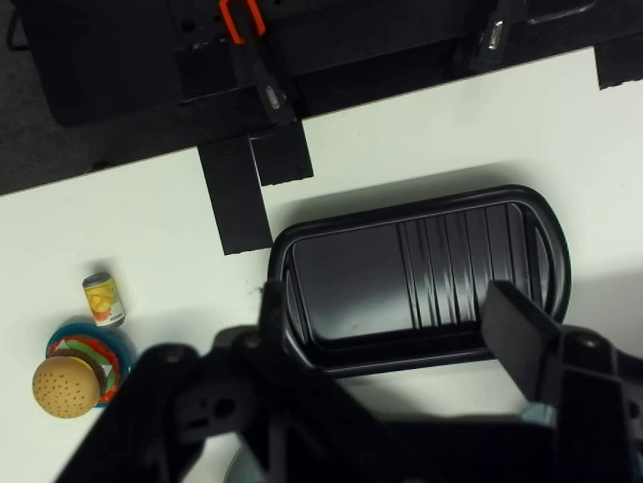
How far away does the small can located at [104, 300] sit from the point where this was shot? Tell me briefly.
Estimated at 482 millimetres.
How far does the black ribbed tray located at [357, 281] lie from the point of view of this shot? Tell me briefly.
Depth: 475 millimetres.
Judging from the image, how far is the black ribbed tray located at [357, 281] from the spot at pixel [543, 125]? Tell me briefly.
Best guess: 210 millimetres.
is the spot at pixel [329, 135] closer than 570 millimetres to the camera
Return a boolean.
true
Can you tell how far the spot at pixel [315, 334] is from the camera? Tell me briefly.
About 492 millimetres from the camera.
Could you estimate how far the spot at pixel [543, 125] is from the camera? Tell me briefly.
Looks like 426 millimetres.
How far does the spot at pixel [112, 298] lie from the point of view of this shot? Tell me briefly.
Maybe 487 millimetres.
